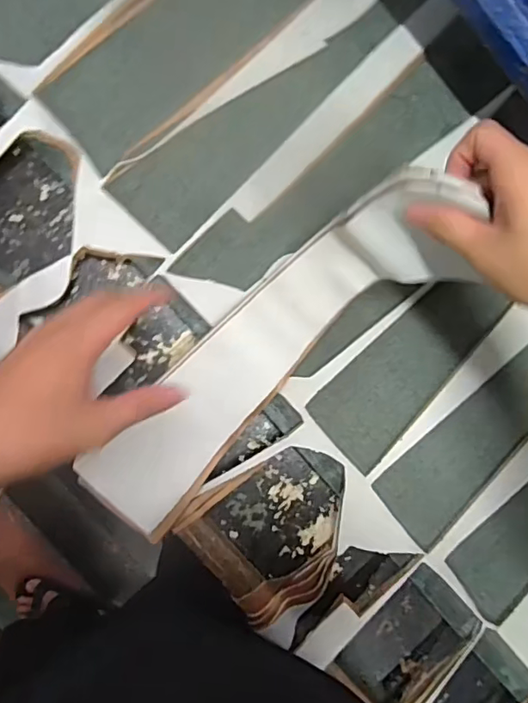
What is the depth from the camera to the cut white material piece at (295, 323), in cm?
45.1
